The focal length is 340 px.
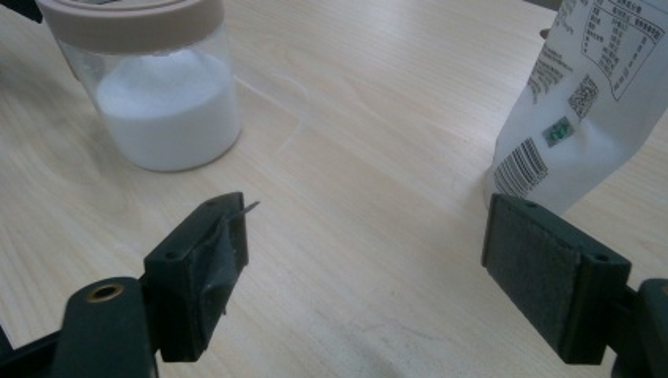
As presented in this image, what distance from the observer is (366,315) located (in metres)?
0.155

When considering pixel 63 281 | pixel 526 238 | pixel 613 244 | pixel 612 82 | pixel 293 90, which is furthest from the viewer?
pixel 293 90

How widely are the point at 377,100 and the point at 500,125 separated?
0.096m

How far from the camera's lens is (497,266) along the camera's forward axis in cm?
9.4

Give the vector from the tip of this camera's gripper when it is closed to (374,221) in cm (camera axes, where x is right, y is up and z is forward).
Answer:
(1.4, -1.1, 8.0)

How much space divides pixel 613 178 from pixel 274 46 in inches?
11.53

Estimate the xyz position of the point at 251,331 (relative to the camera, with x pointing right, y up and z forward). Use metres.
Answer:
(-0.035, -0.061, 0.147)

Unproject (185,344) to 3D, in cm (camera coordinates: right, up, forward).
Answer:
(-2.9, -3.0, 6.7)

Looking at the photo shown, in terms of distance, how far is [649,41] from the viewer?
0.115m

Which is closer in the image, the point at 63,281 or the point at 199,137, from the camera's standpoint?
the point at 63,281

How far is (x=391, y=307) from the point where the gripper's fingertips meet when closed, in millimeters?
69

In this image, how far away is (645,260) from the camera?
186mm

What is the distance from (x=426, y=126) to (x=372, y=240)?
112 mm

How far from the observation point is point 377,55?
12.73 inches

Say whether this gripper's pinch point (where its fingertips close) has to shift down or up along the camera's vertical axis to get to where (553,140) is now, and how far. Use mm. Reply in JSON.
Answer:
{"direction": "up", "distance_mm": 29}

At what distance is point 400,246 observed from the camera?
0.182 meters

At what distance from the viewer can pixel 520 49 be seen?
1.157ft

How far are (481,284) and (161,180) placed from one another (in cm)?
18.7

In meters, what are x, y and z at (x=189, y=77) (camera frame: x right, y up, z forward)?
(-0.073, 0.056, 0.173)

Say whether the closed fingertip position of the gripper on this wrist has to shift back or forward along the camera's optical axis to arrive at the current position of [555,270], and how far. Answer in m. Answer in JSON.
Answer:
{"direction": "back", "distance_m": 0.040}

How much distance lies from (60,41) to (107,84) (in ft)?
0.079

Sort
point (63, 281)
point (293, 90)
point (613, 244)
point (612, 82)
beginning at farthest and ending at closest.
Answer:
point (293, 90)
point (613, 244)
point (63, 281)
point (612, 82)

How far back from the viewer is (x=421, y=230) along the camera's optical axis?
18.9cm

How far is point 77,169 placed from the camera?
0.677 ft

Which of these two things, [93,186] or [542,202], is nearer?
[542,202]

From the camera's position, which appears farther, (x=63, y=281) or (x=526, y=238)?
(x=63, y=281)

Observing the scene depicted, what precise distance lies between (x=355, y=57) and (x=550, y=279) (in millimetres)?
285
